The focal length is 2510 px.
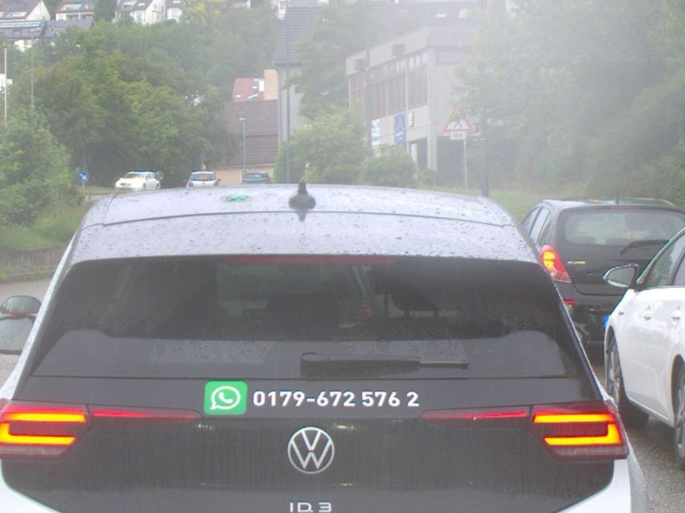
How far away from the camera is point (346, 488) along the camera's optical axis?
5872 millimetres

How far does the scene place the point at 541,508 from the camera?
19.4ft

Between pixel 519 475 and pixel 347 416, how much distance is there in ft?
1.51

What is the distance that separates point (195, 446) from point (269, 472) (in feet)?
0.61

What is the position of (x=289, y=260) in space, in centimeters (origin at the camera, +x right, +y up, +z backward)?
(-12, -1, -580)

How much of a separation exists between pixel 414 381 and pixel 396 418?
10 cm

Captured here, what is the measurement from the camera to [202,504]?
5.85m

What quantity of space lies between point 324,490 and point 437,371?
0.38m

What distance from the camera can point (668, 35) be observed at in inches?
1816

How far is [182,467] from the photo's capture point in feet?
19.0

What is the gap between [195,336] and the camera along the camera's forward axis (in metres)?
5.86

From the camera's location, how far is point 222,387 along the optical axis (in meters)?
5.94

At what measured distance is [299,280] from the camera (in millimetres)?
6032

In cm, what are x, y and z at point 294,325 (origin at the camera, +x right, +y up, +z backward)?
(-11, -16, -586)

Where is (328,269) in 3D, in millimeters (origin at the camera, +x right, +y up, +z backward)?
(-32, -30, -5835)

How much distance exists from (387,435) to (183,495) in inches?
19.7

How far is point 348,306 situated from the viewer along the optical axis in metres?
5.89

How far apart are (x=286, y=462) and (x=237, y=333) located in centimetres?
33
